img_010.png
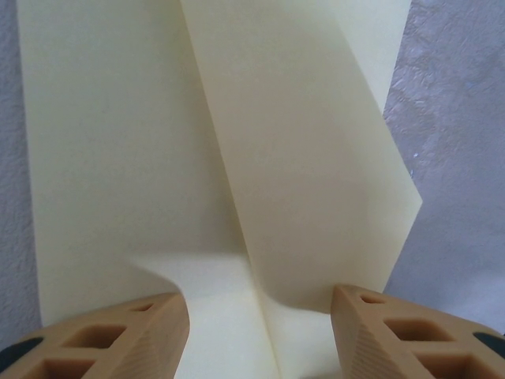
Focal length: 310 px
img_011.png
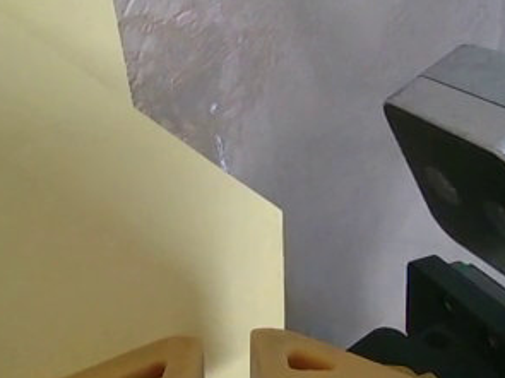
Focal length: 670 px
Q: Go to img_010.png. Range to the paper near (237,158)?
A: 2.9 inches.
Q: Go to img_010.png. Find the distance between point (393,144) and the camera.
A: 3.7 inches.
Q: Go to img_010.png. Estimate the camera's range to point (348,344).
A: 3.1 inches.
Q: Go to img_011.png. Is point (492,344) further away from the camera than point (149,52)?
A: Yes.
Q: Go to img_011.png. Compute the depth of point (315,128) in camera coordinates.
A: 7.0 inches.
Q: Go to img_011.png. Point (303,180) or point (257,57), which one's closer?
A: Point (257,57).
